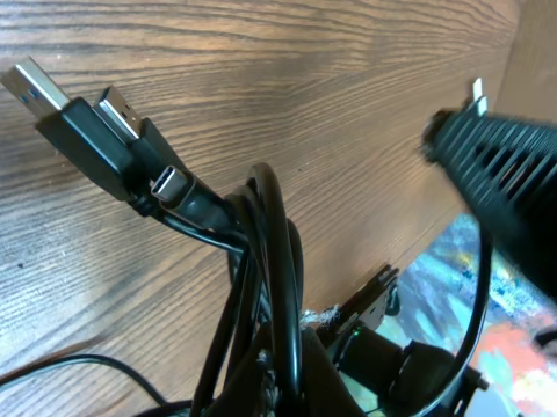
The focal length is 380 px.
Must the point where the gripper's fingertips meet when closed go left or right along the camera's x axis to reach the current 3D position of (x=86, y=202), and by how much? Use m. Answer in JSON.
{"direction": "left", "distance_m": 0.098}

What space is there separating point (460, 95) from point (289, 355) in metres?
0.60

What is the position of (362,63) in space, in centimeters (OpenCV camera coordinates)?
(7.5, -13.0, 33.3)

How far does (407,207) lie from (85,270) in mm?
461

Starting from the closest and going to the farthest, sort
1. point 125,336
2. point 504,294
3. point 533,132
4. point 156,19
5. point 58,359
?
point 533,132 → point 156,19 → point 58,359 → point 125,336 → point 504,294

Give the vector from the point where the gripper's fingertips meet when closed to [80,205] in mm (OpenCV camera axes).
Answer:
(-100, -35, 93)

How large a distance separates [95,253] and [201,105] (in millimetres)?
100

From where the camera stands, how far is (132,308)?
0.23 meters

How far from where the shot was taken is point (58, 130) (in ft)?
0.30

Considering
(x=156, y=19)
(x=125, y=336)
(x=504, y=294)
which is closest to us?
(x=156, y=19)

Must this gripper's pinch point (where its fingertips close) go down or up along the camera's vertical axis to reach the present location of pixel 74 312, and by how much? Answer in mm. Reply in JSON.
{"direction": "down", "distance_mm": 22}

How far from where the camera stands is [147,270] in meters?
0.23

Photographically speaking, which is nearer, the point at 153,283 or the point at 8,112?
the point at 8,112

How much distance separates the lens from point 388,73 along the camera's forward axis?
14.74 inches

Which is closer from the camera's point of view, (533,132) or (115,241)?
(533,132)

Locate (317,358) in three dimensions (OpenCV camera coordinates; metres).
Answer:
(0.008, 0.029, 0.072)

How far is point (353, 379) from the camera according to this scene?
41.7cm

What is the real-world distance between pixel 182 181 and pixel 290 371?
64 millimetres

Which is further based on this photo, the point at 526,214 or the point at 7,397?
the point at 7,397

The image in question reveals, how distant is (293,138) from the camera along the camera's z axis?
0.30 metres

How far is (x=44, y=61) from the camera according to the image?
0.16 m

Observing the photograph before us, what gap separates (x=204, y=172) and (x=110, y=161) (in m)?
0.14

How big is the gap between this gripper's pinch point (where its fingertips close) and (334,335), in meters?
0.37

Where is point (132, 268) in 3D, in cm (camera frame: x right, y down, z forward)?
(-8.5, 3.5, 22.5)

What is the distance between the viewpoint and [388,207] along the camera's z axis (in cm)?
49.8

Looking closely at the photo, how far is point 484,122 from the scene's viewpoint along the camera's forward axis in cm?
13.5

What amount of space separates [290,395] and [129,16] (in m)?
0.18
